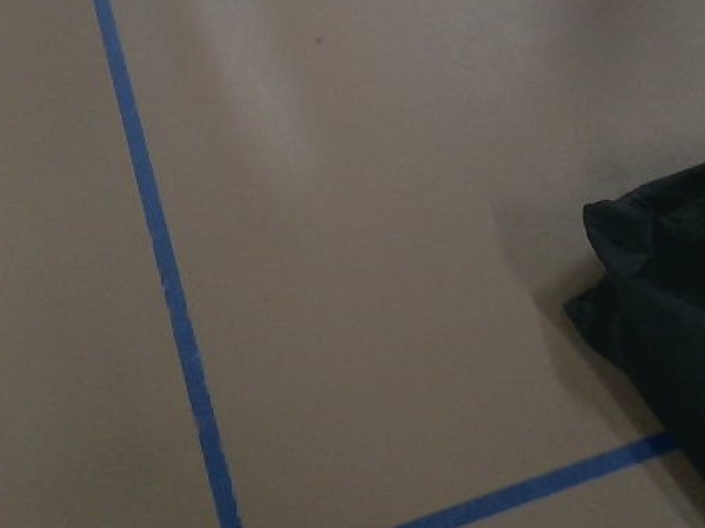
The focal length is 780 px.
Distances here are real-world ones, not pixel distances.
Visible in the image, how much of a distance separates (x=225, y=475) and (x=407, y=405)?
3.71 inches

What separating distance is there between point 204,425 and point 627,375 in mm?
213

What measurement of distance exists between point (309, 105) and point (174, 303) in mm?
138

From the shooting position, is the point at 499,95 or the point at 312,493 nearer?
the point at 312,493

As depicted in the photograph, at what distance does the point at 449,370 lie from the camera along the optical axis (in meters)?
0.395

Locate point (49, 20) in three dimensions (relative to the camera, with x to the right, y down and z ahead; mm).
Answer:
(-188, -151, 480)

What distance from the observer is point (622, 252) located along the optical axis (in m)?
0.391

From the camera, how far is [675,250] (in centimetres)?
39.1

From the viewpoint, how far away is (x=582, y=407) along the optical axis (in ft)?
1.266

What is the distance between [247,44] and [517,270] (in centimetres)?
21.2

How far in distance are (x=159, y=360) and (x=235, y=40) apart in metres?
0.198

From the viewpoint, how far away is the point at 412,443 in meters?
0.384

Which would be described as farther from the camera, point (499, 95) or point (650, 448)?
point (499, 95)

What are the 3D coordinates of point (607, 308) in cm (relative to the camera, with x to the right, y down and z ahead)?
(13.0, 2.3, 39.3)

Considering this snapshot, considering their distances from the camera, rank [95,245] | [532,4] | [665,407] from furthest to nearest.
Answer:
[532,4]
[95,245]
[665,407]

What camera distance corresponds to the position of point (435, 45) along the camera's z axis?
0.462m

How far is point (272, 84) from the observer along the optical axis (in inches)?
18.01

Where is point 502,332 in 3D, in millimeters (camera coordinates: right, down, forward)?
(78, 35, 400)

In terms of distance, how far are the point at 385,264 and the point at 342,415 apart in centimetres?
8.3

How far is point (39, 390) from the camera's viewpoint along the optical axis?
402mm

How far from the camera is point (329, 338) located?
0.403 m

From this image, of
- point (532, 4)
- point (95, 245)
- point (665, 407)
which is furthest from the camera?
point (532, 4)

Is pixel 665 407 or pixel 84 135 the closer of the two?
pixel 665 407
